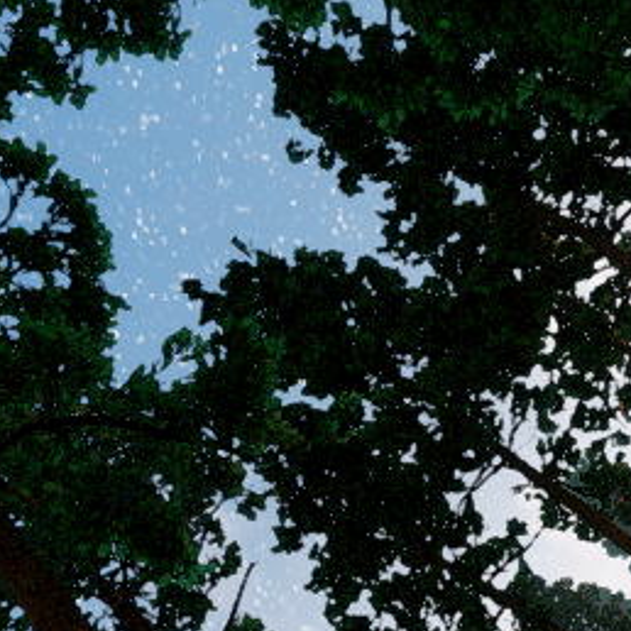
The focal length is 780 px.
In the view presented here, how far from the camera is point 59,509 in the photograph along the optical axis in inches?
526

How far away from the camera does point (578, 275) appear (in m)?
39.9

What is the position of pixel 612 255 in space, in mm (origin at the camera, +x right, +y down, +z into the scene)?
(9910, -1983, 25315)

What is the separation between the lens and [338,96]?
12330mm

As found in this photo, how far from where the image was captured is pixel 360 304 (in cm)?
3072

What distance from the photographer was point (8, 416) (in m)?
50.0

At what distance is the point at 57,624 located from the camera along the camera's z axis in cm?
1021

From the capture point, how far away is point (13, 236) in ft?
55.2

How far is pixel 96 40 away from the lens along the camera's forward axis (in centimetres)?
1592

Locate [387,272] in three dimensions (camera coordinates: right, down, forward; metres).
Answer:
(3.29, -1.58, 34.10)

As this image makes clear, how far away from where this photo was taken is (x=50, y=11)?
1381 cm

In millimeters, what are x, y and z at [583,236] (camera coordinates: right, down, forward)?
(9178, -2661, 26252)
